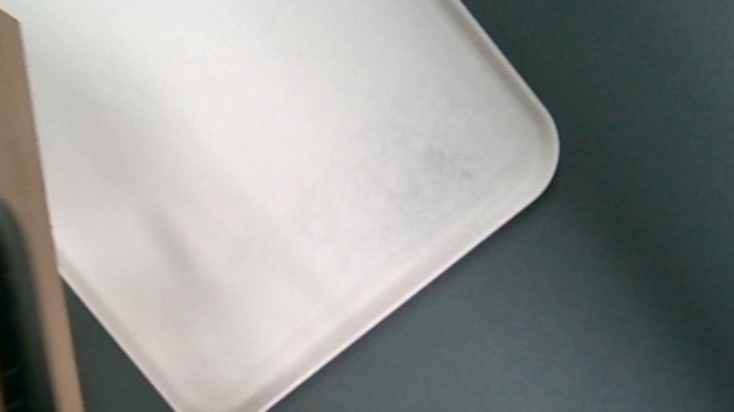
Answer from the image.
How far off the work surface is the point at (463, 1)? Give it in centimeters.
0.0 centimetres
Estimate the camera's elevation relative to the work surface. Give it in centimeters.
38.9 centimetres
